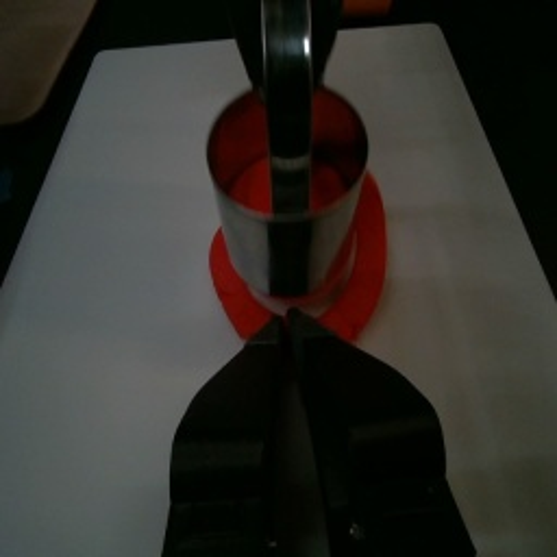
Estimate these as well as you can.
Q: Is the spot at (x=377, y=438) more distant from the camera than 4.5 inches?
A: no
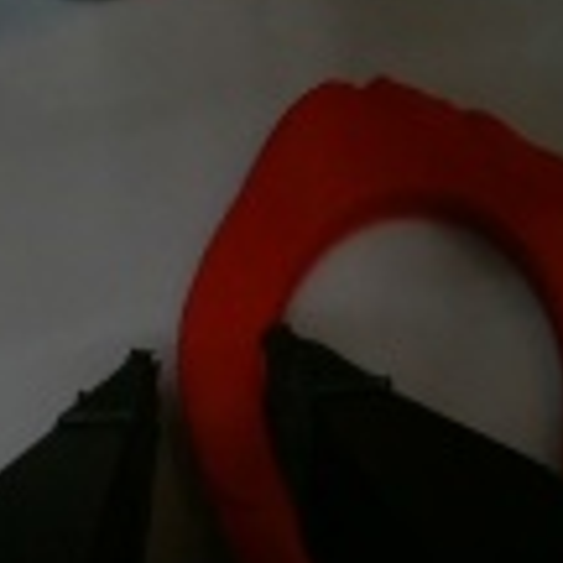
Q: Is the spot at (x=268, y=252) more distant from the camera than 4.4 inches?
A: yes
